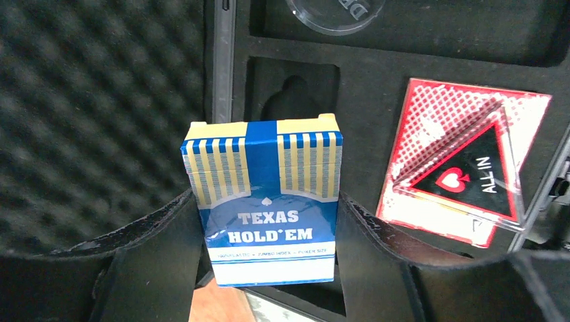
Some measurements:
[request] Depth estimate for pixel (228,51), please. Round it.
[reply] 8 inches.
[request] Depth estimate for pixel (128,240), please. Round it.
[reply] 3 inches.
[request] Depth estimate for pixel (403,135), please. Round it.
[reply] 7 inches.
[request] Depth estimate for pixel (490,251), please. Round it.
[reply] 7 inches.
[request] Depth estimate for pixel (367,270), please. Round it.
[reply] 4 inches.
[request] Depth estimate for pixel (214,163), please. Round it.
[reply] 5 inches.
